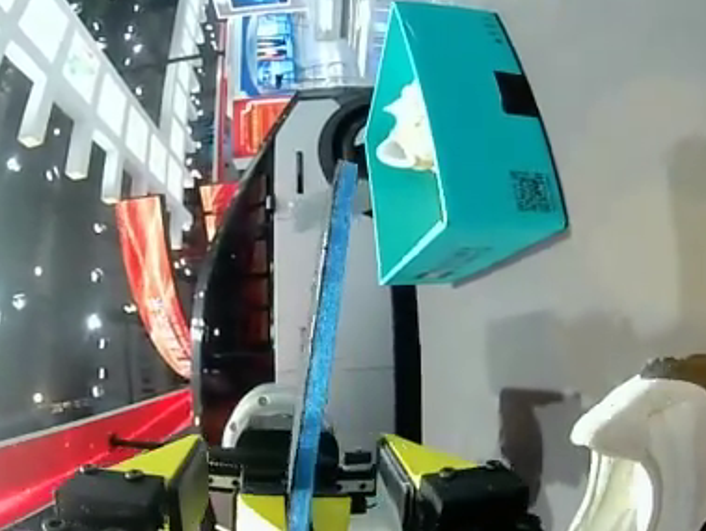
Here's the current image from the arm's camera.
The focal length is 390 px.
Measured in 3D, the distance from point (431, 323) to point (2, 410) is 603.1 centimetres.
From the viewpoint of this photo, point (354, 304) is 267.0 centimetres away.
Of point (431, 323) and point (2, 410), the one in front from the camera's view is point (431, 323).
